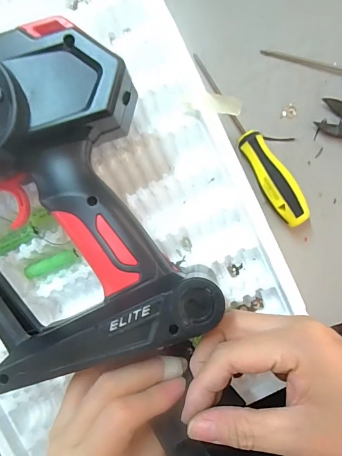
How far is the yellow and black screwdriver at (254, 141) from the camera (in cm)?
27.8
